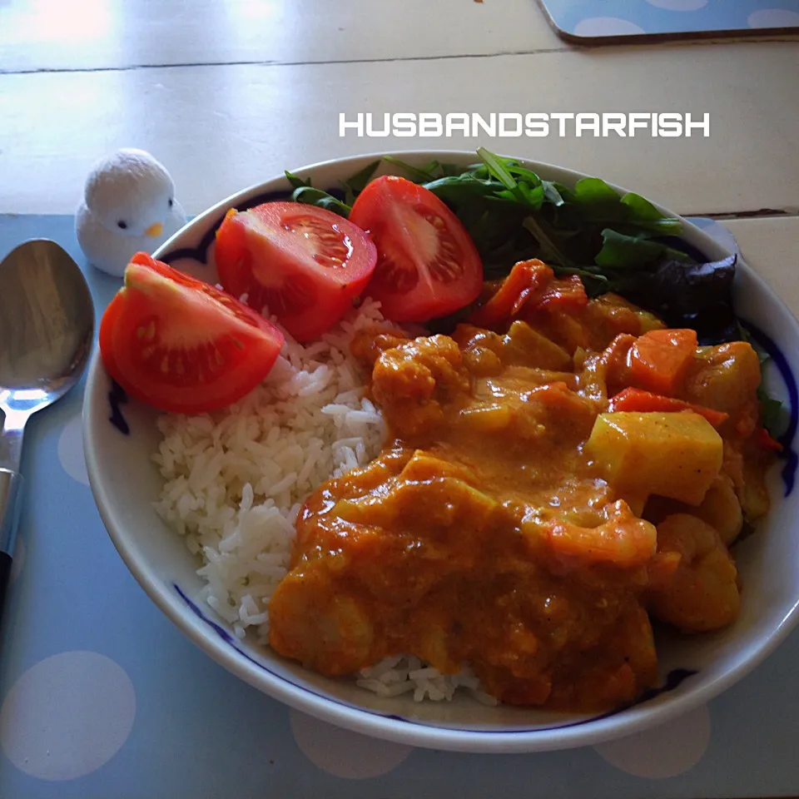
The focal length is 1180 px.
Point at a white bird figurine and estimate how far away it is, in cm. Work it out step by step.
Location: (126, 209)
Opposite edges: (100, 269), (151, 156)
Span in the image = √((151 − 100)² + (269 − 156)²) = 124 px
Physical span ≈ 4.5 cm
Depth = focal length × physical span / span in the image = 1180 × 4.5 / 124 = 42.8 cm
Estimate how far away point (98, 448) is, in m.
0.339
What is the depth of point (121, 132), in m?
0.519
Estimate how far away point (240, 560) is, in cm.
33.7
